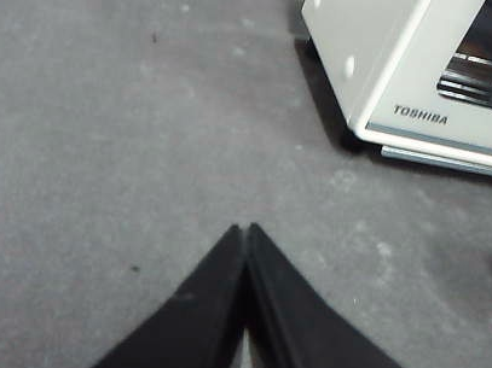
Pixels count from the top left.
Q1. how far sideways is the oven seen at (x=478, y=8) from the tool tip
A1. 14 cm right, more or less.

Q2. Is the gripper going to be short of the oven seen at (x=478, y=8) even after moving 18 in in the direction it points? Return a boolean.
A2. false

